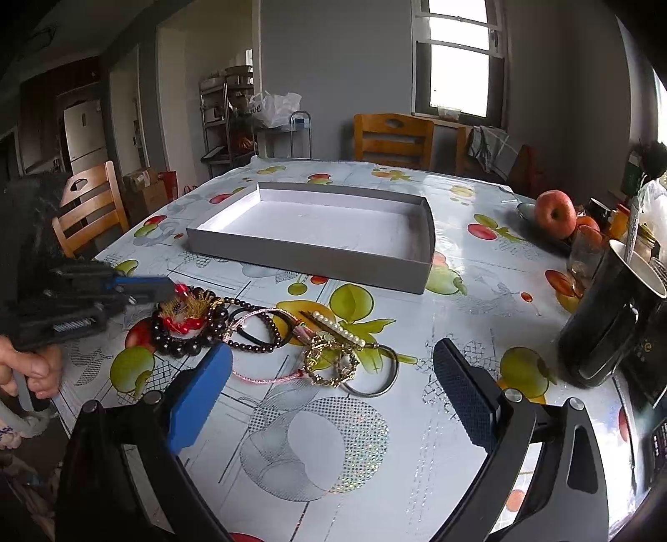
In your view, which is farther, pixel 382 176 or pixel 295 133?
pixel 295 133

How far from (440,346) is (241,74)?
3018mm

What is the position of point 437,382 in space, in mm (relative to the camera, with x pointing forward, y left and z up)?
(167, -79, -81)

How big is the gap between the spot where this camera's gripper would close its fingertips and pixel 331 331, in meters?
0.078

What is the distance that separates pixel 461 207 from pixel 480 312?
29.5 centimetres

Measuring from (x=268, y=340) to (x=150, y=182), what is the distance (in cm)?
218.7

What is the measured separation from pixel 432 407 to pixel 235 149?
9.219 feet

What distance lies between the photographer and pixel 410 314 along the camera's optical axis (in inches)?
8.84

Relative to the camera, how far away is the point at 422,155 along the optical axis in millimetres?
1184

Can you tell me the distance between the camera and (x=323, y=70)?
3.691ft

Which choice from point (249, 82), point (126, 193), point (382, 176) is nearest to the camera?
point (382, 176)

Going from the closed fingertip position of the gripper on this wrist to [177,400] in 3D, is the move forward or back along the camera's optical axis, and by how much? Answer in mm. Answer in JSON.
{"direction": "back", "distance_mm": 63}

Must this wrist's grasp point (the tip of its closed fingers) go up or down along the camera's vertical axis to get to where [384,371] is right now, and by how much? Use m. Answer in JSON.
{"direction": "down", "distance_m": 0.036}

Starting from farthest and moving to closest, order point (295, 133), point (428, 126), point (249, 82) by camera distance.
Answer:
1. point (249, 82)
2. point (295, 133)
3. point (428, 126)

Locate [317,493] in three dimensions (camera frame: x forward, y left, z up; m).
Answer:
(0.108, 0.007, -0.126)

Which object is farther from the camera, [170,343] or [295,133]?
[295,133]

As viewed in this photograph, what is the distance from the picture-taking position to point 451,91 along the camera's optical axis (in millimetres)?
1053

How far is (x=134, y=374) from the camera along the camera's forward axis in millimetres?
162

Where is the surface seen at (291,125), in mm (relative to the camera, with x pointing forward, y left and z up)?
(1178, 202, 780)

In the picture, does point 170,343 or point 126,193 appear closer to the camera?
point 170,343

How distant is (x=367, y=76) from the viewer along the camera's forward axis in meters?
1.091

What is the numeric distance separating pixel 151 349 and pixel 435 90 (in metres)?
1.608

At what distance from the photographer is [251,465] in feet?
0.394

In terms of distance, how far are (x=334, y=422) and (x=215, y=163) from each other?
2.801 metres

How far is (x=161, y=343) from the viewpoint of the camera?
0.183m

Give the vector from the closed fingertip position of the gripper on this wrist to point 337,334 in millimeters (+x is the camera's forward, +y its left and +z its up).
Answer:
(73, -4, -12)

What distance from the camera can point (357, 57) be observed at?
1.030 meters
